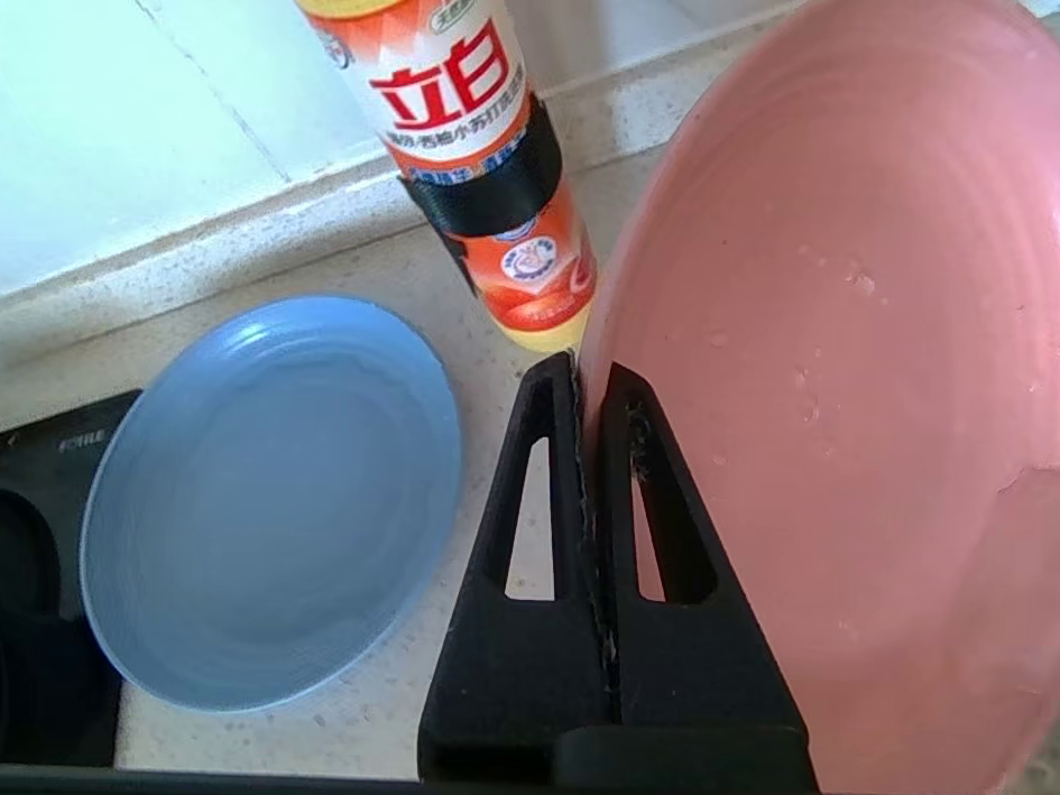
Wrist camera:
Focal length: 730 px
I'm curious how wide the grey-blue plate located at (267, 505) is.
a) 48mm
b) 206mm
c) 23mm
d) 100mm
b
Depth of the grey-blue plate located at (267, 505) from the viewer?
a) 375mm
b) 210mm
a
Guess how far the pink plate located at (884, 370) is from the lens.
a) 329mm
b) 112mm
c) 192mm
c
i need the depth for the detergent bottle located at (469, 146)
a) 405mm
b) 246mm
b
